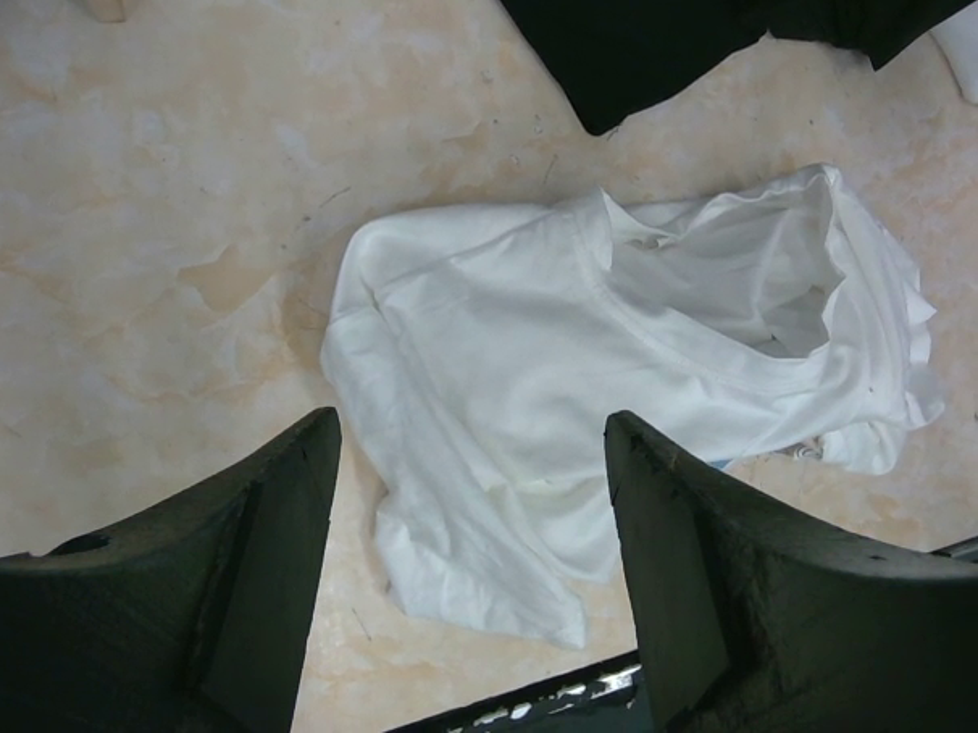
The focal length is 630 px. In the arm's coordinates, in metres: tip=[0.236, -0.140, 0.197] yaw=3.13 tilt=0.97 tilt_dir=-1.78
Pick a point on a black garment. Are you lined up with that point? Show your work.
Black garment: at (625, 29)
Spot straight below the gripper: (390, 411)
Error right in the picture ≈ 0.137 m
Error up in the picture ≈ 0.217 m
Picture right, in the arm's axes = (cos(yaw), sin(yaw)) = (cos(3.13), sin(3.13)) = (-1.000, 0.012)
Picture up, in the arm's axes = (-sin(yaw), cos(yaw)) = (-0.012, -1.000)
Move = error right × picture right + error up × picture up = 0.137 × (-1.000, 0.012) + 0.217 × (-0.012, -1.000) = (-0.140, -0.215) m
New position = tip + move = (0.236, -0.140) + (-0.140, -0.215) = (0.096, -0.355) m
Distance to move = √((-0.140)² + (-0.215)²) = 0.257 m
Lined up (within 0.02 m)? 0.257 ≥ 0.02, so no
